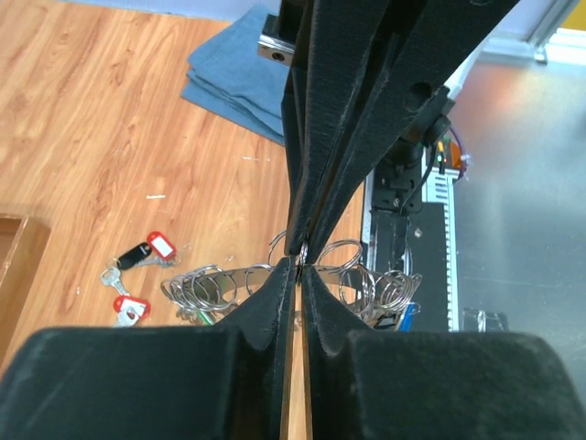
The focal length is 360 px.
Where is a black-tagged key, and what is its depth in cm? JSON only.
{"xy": [139, 252], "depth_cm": 47.0}
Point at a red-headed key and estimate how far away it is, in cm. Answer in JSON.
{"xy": [157, 240], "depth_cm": 47.8}
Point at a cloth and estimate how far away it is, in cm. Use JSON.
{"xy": [234, 82], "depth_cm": 57.4}
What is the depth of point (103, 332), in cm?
3.4
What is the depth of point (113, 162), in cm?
52.9
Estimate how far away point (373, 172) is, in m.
0.54
